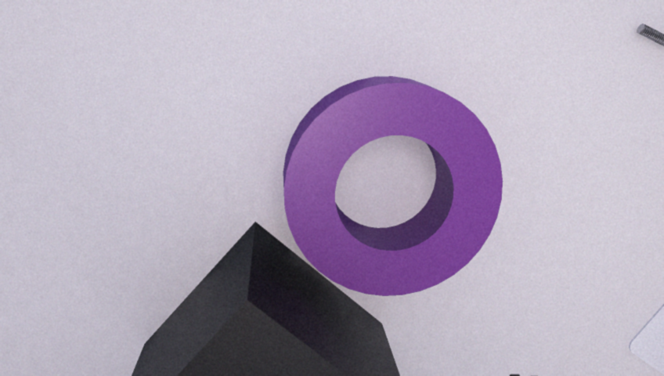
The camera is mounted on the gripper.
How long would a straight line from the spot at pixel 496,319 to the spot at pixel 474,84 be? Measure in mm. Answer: 77
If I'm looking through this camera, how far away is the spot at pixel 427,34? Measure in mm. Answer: 170
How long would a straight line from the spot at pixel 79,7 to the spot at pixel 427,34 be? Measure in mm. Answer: 94
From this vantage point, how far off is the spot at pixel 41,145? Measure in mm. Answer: 169
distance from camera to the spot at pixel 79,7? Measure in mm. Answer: 160
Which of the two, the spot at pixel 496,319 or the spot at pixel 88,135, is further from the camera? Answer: spot at pixel 496,319
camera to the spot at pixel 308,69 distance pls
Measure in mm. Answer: 170
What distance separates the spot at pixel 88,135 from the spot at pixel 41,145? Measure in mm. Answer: 13
